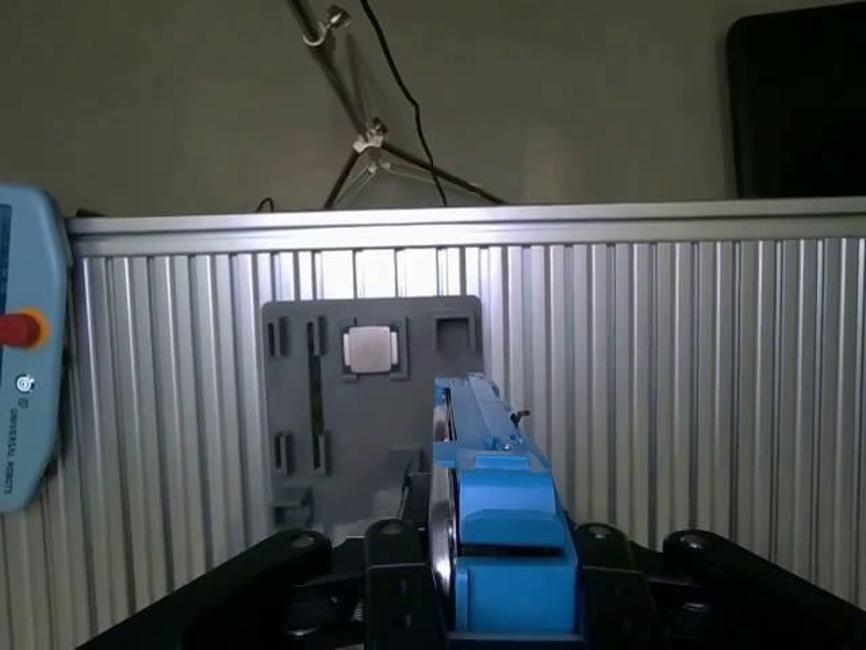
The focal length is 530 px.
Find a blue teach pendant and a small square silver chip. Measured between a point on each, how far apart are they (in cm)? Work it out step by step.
Blue teach pendant: at (27, 373), depth ~ 46.8 cm
Small square silver chip: at (372, 348), depth ~ 48.6 cm
Offset across the image ~ 30.8 cm
Depth offset = 48.6 - 46.8 = 1.8 cm
Total distance = sqrt(offset across the image**2 + depth offset**2) = sqrt(30.8**2 + 1.8**2) = 30.9 cm
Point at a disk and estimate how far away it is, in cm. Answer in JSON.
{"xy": [441, 526], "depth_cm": 10.4}
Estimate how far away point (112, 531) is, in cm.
51.9
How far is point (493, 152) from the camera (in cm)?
127.1
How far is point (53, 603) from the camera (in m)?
0.525
